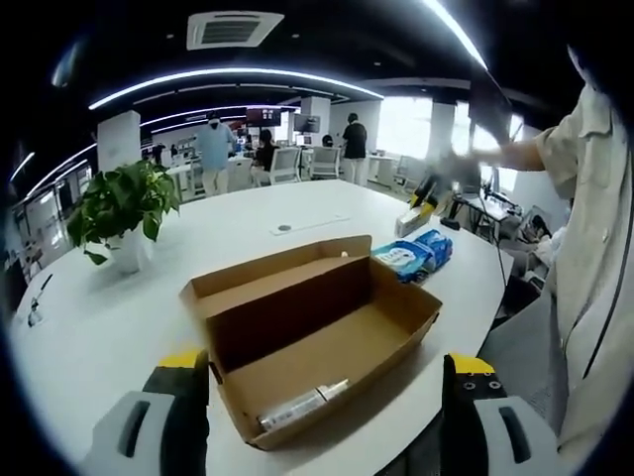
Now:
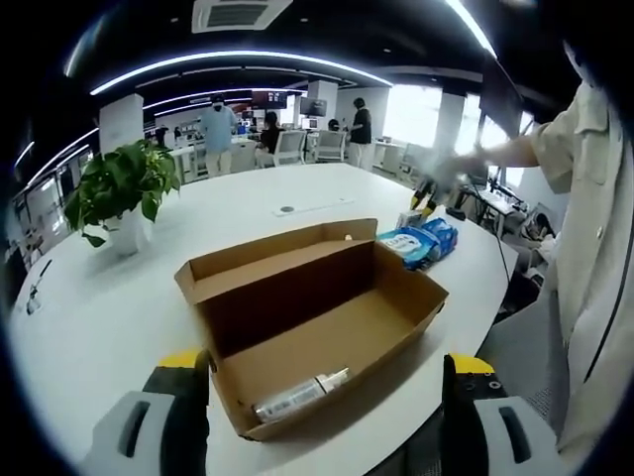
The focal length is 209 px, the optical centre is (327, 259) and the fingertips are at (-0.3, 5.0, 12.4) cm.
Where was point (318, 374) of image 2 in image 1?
[319, 385]
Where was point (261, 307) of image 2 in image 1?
[262, 324]
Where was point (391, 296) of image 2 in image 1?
[387, 308]
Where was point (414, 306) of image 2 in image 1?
[409, 318]
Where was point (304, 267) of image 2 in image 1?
[303, 284]
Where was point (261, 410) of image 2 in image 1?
[265, 420]
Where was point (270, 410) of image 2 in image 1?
[274, 419]
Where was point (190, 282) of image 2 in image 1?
[193, 300]
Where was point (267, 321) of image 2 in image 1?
[269, 337]
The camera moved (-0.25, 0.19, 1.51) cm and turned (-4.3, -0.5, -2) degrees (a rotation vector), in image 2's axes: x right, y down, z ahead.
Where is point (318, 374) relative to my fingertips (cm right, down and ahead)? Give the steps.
Match in image 1: (319, 385)
Lens distortion: too large to triangulate
Depth by eye ≈ 23.6 cm
Right of the camera ≈ -1.0 cm
Down from the camera ≈ 14.5 cm
Offset = (right, down, depth) - fingertips = (-1.0, 14.5, 23.6) - (-0.3, 5.0, 12.4) = (-0.7, 9.5, 11.2) cm
Would the fingertips close on that exact spot? no
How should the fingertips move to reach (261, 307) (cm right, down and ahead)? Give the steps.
Match in image 1: (262, 324)
Lens distortion: small
Corrected for the turn = (262, 324) rotated by (4.3, 0.5, 2) degrees = (263, 305)
Shift in x = 263 - 261 = 2 px, too small to triangulate
Depth by eye ≈ 26.0 cm
Right of the camera ≈ -8.7 cm
Down from the camera ≈ 6.4 cm
Offset = (right, down, depth) - fingertips = (-8.7, 6.4, 26.0) - (-0.3, 5.0, 12.4) = (-8.4, 1.4, 13.6) cm
Would the fingertips close on that exact spot? no
